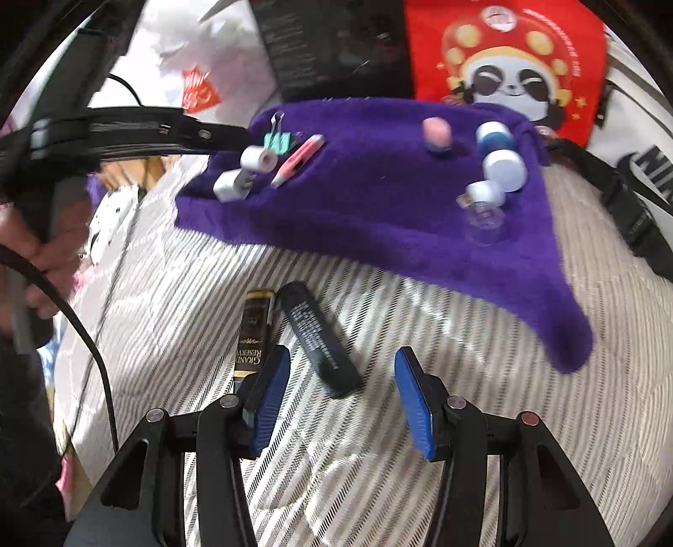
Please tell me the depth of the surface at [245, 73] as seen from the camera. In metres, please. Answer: 0.268 m
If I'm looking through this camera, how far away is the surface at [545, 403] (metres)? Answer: 0.102 m
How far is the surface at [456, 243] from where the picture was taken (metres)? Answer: 0.125 m
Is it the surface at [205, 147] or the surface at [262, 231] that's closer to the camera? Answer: The surface at [205, 147]
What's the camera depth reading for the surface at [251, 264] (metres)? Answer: 0.199 m
